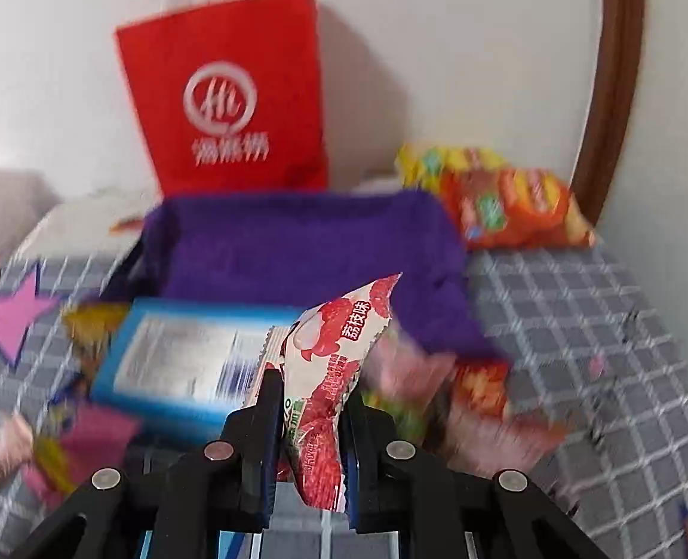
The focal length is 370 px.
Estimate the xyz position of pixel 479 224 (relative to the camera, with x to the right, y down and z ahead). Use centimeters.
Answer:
(14.7, -5.9, 37.7)

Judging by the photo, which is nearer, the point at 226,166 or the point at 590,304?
the point at 590,304

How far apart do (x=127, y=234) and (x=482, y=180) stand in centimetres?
45.7

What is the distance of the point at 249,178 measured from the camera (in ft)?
1.422

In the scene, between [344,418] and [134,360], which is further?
[134,360]

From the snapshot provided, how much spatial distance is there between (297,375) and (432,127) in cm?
50.9

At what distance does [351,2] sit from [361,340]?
1.551ft

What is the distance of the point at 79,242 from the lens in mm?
423

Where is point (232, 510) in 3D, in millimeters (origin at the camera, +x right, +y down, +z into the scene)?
(-22, 49, 64)

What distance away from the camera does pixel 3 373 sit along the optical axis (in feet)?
0.825

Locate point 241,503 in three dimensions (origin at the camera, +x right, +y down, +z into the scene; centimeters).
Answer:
(-2.1, 4.8, 6.6)

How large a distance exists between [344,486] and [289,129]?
38.5 centimetres

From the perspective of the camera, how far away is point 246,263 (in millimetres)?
374

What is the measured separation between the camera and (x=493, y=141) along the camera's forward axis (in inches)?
20.86

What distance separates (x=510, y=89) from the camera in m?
0.468

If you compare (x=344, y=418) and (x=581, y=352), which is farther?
(x=581, y=352)

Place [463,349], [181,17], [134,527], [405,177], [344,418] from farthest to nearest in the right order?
[405,177], [181,17], [463,349], [344,418], [134,527]

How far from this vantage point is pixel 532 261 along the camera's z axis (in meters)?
0.378

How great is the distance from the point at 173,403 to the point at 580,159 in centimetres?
69.8

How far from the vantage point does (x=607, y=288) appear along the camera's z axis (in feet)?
1.138

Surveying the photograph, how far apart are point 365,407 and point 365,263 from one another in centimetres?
28.0

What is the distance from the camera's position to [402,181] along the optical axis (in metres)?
0.496

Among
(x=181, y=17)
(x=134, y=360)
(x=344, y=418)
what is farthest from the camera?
(x=181, y=17)
